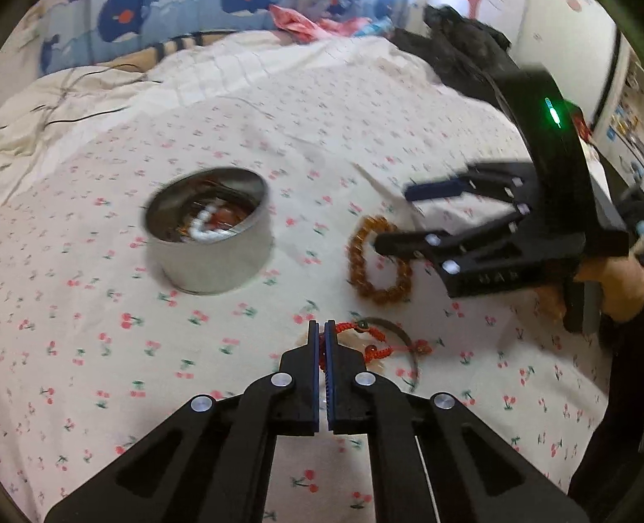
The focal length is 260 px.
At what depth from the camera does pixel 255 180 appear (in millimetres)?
192

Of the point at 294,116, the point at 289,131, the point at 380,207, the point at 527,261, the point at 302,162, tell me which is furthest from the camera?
the point at 294,116

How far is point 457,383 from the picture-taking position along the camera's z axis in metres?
0.14

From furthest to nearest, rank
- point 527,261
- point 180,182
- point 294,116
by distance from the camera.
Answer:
1. point 294,116
2. point 180,182
3. point 527,261

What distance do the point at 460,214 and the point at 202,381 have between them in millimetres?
284

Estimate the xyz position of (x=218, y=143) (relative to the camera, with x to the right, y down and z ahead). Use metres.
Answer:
(-0.138, -0.158, 0.296)

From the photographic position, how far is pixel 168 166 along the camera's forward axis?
257mm

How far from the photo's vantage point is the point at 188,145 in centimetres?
28.7

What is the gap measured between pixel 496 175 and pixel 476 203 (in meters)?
0.12

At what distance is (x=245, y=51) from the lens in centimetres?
59.8

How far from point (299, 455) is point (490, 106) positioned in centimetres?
89.8

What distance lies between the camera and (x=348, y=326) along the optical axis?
0.17m

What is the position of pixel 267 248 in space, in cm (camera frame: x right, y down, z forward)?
(-4.0, -1.0, 18.8)

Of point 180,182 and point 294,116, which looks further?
point 294,116

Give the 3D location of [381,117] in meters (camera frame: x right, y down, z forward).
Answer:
(0.098, -0.233, 0.361)

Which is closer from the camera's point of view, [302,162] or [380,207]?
[380,207]

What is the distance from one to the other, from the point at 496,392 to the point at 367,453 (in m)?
0.10

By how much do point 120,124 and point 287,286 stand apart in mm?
469

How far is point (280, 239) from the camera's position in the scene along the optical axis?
20.6 centimetres

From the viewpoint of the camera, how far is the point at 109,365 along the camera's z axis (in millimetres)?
120

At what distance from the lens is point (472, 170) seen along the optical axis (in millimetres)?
177

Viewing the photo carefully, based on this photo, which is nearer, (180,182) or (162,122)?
(180,182)

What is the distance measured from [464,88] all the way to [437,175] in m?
0.65
